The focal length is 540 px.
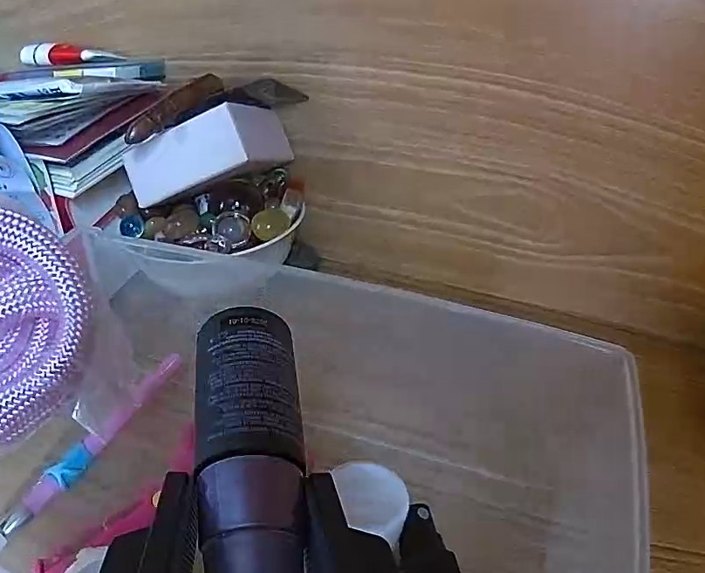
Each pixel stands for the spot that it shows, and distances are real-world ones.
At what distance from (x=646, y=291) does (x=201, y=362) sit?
0.289 metres

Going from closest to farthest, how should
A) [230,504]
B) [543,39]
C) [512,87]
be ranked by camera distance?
[230,504] < [543,39] < [512,87]

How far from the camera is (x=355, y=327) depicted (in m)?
0.221

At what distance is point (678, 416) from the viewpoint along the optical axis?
0.263 m

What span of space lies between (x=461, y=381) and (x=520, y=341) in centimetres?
3.3

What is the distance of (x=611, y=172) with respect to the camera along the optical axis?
280 mm

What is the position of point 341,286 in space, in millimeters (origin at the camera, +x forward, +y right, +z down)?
(211, -4, 0)

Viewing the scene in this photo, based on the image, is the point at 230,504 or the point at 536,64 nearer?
the point at 230,504

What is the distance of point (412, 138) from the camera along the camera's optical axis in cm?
30.6

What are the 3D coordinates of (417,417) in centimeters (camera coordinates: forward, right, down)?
(23.9, 3.0, 5.8)

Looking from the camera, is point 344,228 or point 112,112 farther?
point 344,228

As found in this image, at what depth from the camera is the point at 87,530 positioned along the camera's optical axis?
18.6cm

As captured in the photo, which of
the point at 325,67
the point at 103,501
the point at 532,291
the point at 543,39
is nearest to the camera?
the point at 103,501

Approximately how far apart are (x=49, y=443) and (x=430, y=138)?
0.261 metres

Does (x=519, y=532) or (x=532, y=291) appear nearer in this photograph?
(x=519, y=532)

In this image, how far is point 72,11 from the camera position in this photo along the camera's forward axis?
0.307m

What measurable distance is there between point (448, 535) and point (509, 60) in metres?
0.234

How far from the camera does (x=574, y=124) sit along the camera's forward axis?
0.273m

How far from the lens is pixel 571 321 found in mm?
327

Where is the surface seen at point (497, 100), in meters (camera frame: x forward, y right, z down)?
(0.281, 0.083, -0.103)

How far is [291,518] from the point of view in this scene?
0.099 m

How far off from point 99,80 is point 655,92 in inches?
11.47

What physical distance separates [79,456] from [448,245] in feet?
0.790
